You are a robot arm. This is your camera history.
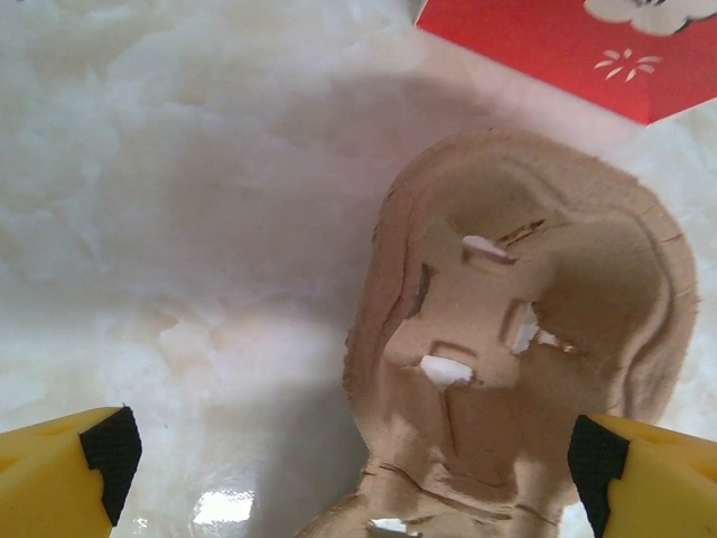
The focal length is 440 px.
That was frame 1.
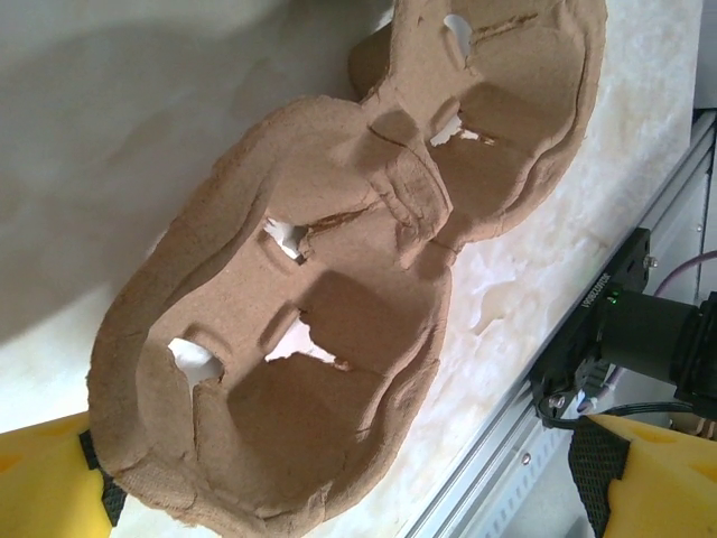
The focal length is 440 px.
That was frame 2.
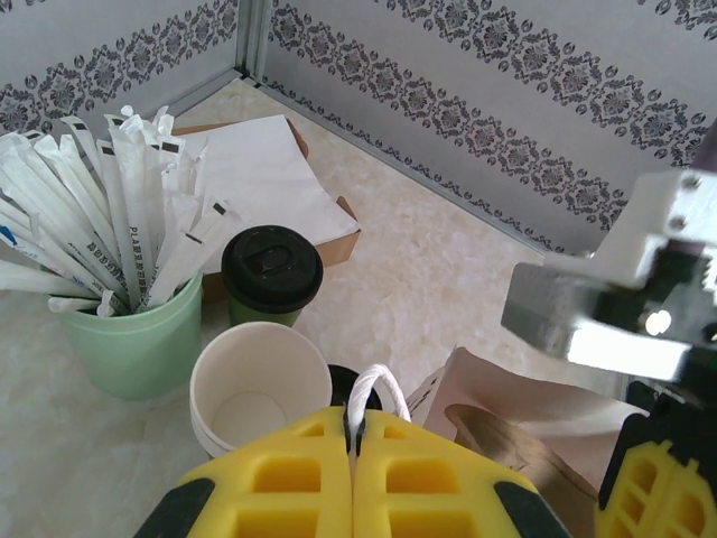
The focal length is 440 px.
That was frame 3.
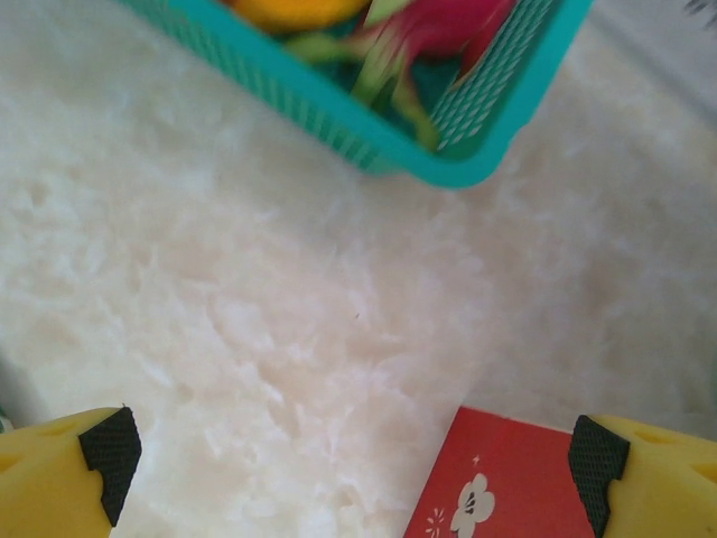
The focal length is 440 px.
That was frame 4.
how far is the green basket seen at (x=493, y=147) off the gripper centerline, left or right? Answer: Right by 71 mm.
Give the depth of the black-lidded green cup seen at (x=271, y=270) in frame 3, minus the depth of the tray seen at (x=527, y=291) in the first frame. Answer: 199 mm.
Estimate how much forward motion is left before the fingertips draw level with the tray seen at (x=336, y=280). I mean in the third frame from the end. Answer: 71 mm.
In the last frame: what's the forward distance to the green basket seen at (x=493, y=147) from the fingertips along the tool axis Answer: 161 mm.
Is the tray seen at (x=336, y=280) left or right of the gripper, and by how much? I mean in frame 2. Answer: Left by 6 mm.
